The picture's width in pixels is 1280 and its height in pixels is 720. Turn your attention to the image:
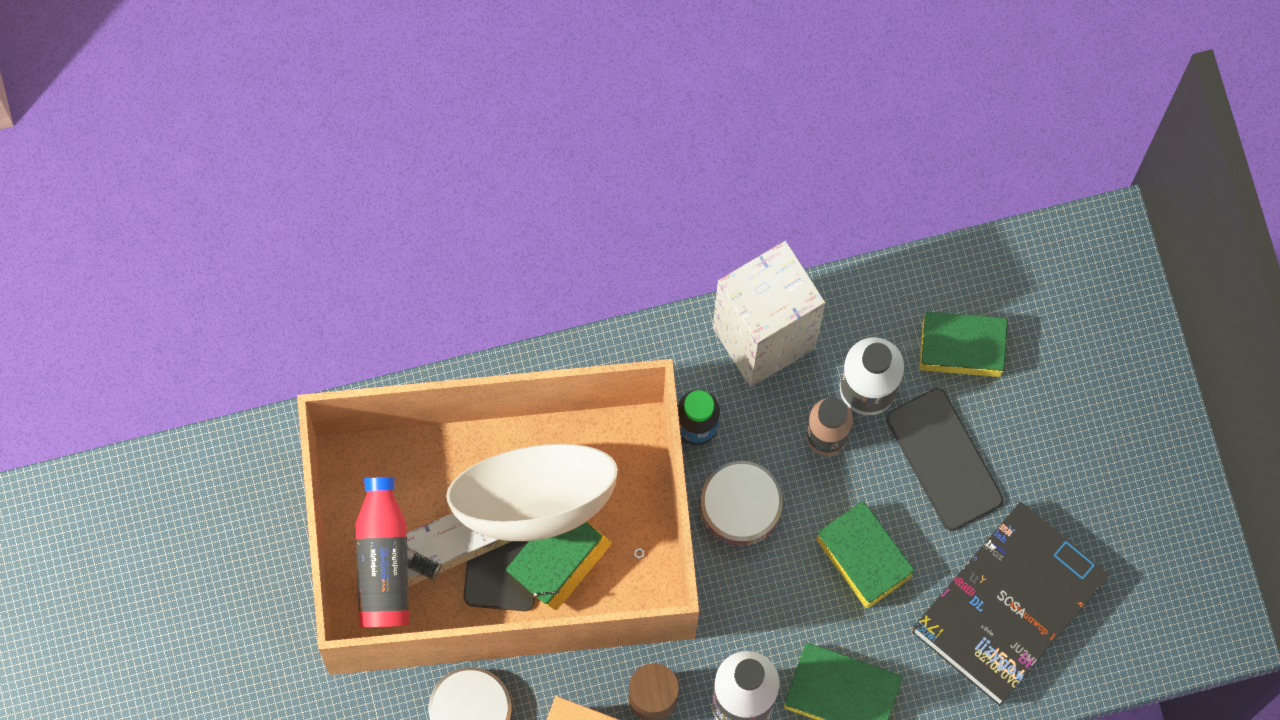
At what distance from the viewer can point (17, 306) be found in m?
5.133

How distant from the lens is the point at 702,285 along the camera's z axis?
5.148 meters

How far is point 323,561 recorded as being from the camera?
13.714ft

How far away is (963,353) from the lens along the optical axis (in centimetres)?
427.5

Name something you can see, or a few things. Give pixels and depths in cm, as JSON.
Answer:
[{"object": "sponge", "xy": [558, 562], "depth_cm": 419.2}]

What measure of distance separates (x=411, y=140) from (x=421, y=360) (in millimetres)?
287

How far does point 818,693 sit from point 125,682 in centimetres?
71.5

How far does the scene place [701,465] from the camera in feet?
14.044

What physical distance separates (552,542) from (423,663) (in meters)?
0.184

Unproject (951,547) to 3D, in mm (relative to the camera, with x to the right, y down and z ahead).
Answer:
(325, 196, 4263)

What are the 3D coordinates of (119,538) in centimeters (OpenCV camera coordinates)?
(-54.2, 18.6, 425.7)

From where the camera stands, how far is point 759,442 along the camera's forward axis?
4287mm

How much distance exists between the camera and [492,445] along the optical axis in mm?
4280

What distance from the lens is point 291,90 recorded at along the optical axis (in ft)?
17.061

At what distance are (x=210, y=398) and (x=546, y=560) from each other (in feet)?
3.362
